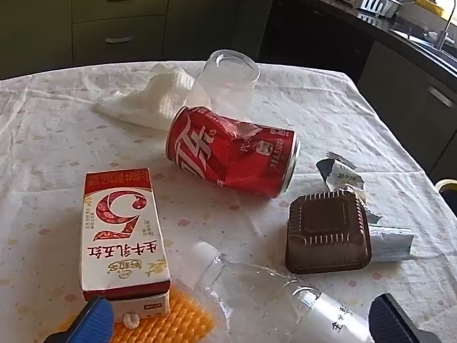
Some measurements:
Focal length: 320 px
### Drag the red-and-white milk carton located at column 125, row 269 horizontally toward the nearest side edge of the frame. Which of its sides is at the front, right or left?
left

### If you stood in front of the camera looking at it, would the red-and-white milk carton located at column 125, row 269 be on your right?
yes

